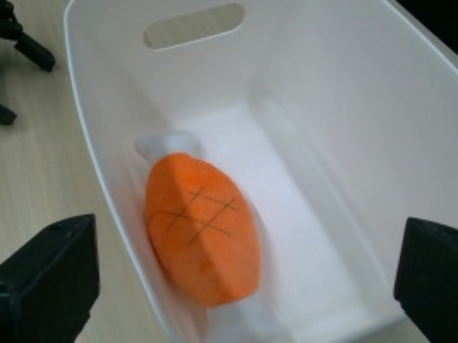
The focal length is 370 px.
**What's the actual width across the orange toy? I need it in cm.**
7.8 cm.

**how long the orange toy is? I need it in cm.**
12.2 cm.

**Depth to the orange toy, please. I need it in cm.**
27.0 cm.

